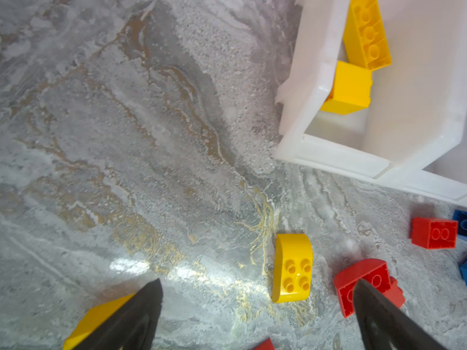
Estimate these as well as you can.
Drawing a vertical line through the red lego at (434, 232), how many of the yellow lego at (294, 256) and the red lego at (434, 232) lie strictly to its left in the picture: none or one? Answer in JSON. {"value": "one"}
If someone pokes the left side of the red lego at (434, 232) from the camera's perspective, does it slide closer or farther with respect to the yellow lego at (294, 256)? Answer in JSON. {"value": "farther"}
